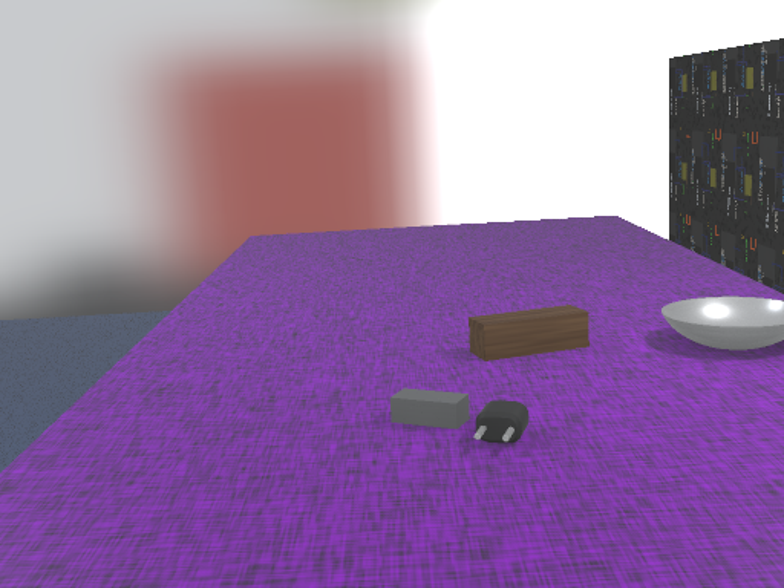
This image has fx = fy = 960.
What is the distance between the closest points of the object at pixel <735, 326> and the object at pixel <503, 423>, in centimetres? 23.8
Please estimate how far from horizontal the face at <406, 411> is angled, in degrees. 90
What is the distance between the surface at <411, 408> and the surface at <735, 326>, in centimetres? 30.3
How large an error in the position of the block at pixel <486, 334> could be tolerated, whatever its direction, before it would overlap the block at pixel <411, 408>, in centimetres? 15.1
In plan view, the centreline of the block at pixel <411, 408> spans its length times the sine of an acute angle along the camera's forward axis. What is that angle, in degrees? 26
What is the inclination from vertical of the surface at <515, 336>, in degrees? 0
